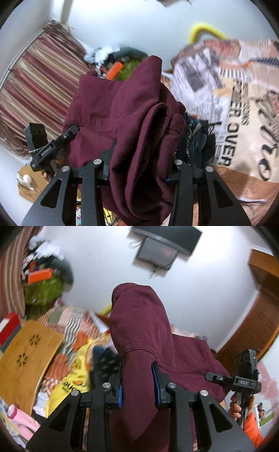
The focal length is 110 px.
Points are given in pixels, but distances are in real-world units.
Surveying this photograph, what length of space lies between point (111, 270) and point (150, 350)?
48.11 inches

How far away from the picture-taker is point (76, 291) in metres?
1.111

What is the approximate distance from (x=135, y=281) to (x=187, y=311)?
83.1 centimetres

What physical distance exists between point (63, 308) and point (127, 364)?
0.874 m

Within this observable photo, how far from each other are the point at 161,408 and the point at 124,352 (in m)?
0.073

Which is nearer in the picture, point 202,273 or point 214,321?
point 202,273

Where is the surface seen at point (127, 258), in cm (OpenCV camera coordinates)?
(-13.4, -86.9, 92.1)

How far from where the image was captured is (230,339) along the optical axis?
1.634 metres

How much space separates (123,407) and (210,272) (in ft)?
5.207

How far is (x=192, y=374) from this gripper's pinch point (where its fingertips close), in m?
0.109

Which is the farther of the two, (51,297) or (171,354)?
(51,297)

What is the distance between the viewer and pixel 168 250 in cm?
80.7

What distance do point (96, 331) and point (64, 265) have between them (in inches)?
34.53

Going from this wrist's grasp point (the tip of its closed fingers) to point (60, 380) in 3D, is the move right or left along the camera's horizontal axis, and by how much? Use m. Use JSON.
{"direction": "left", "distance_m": 0.361}

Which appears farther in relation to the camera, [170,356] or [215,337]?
[215,337]

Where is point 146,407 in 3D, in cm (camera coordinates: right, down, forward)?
(0.5, 5.9, 7.6)

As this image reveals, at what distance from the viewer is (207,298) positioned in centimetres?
123.4

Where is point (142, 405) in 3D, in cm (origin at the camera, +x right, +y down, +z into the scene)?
(0.2, 5.7, 7.8)

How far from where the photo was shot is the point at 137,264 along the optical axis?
0.979 m

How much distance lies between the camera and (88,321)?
28.19 inches

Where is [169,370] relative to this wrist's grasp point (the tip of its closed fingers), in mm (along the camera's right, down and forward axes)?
(44, 14, 21)

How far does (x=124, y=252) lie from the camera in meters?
0.872

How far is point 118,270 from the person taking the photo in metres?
1.007

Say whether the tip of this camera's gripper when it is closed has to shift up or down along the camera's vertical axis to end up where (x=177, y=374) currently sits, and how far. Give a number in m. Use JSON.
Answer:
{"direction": "down", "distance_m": 0.023}

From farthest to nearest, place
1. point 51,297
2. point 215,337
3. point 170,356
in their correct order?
point 215,337, point 51,297, point 170,356

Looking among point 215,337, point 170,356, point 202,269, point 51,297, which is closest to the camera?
point 170,356

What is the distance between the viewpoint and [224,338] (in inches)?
70.06
